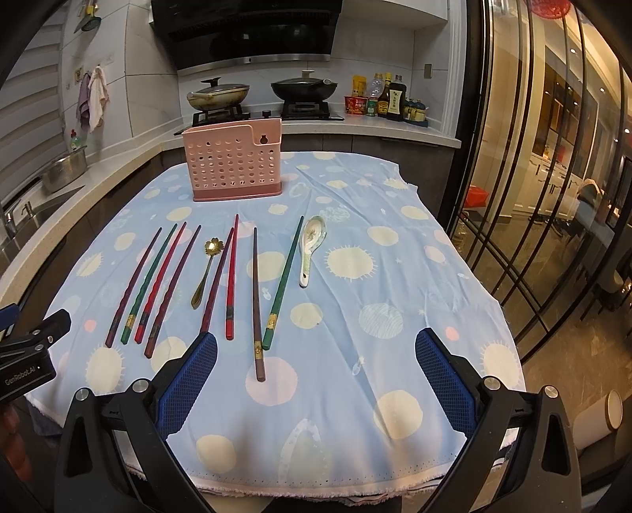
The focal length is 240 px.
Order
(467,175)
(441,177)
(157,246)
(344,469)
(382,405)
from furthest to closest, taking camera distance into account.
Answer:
1. (441,177)
2. (467,175)
3. (157,246)
4. (382,405)
5. (344,469)

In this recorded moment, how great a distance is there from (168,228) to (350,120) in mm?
891

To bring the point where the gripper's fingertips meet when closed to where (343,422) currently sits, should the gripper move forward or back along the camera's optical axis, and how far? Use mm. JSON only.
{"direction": "forward", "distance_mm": 39}

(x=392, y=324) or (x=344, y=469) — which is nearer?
(x=344, y=469)

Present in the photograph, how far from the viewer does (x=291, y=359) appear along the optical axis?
212mm

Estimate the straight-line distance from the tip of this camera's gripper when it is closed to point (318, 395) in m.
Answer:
0.093

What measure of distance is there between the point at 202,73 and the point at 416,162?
130.2 centimetres

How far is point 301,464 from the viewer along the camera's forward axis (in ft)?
0.458

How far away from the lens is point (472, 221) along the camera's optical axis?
1.015m

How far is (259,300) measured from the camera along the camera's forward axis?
0.866 feet

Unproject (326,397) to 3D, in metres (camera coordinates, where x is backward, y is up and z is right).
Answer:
(-0.185, -0.111, 0.007)

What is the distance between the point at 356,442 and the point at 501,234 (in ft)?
7.784

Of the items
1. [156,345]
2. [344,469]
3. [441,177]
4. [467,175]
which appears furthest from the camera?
[441,177]

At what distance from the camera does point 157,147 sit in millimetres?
737

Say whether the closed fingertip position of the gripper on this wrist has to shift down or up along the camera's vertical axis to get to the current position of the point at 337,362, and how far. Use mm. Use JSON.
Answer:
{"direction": "down", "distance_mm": 52}

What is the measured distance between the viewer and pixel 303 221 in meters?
0.388

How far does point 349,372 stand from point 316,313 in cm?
7.4

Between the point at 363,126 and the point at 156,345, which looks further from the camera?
the point at 363,126

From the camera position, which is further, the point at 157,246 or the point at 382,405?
the point at 157,246

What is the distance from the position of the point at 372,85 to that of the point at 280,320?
58.16 inches

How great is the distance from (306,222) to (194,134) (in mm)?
262

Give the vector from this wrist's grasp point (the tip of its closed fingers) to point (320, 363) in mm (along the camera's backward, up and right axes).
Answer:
(-81, -52, 2)

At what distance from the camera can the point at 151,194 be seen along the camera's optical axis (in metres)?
0.482

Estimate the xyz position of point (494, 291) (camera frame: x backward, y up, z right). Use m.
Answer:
(-0.892, -0.119, 0.797)

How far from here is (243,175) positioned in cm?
42.4

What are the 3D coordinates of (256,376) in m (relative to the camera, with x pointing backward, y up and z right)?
(-0.197, -0.098, -0.054)

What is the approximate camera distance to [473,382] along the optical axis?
66 mm
